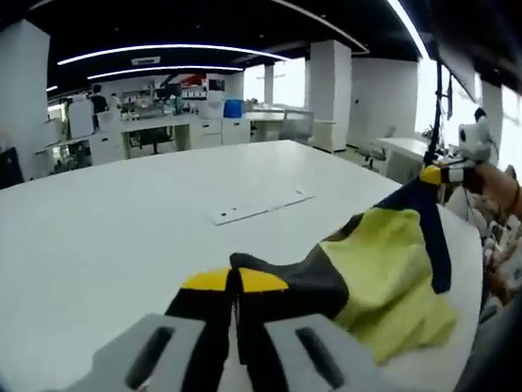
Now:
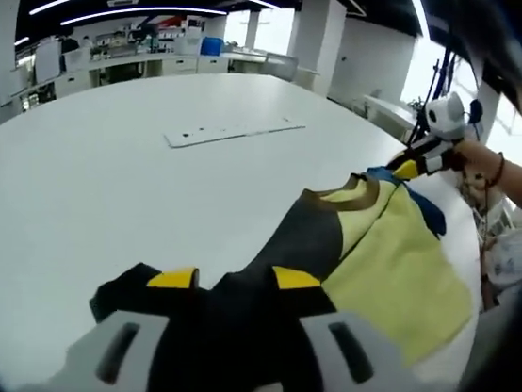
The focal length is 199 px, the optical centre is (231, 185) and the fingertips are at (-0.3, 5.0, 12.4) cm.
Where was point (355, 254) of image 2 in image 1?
[356, 296]
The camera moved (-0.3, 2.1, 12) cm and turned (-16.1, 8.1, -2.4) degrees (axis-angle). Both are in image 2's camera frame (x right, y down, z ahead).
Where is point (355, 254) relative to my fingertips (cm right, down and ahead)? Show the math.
In image 1: (356, 296)
Lens distortion: too large to triangulate
Depth by eye ≈ 16.2 cm
Right of the camera ≈ 12.5 cm
Down from the camera ≈ 7.0 cm
From the fingertips = (right, down, depth) − fingertips = (12.5, 7.0, 16.2) − (-0.3, 5.0, 12.4) = (12.8, 2.0, 3.8) cm
Would closing now pinch that exact spot? no
